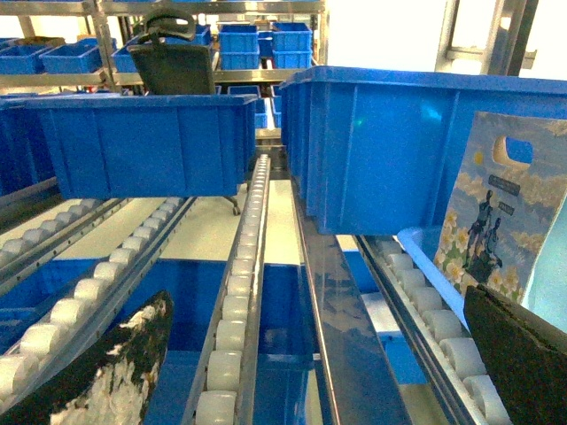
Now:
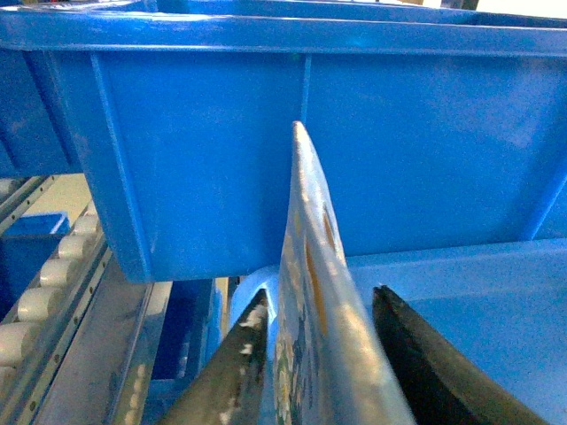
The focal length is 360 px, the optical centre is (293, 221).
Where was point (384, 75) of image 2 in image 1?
[498, 104]
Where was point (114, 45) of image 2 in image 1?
[370, 81]
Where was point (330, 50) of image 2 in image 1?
[473, 88]
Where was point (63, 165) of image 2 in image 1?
[222, 185]
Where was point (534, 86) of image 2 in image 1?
out of view
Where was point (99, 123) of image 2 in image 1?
[346, 122]
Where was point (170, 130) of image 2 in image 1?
[380, 129]
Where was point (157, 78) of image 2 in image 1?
[382, 99]
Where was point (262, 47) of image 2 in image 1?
[440, 85]
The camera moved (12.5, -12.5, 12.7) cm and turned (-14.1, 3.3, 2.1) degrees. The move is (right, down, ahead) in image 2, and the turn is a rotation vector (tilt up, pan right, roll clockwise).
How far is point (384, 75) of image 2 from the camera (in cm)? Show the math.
Same point in image 1: (498, 104)
Lens distortion: small
With the camera's turn undone = (498, 104) rotated by (14.1, -3.3, -2.1) degrees = (488, -7)
Shift in x = 488 - 384 = 104 px
Pixels from centre = 488 - 293 = 195 px
Depth = (focal length × move right - pixels from centre × move ahead) / shift = (360 × 12.5 - 195 × 12.7) / 104 = (4500 - 2476.5) / 104 = 2023.5 / 104 = 19.5 cm
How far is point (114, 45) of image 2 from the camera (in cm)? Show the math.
Same point in image 1: (370, 81)
Lens distortion: small
With the camera's turn undone = (370, 81) rotated by (14.1, -3.3, -2.1) degrees = (350, -35)
Shift in x = 350 - 114 = 236 px
Pixels from centre = 350 - 293 = 57 px
Depth = (focal length × move right - pixels from centre × move ahead) / shift = (360 × 12.5 - 57 × 12.7) / 236 = (4500 - 723.9) / 236 = 3776.1 / 236 = 16.0 cm
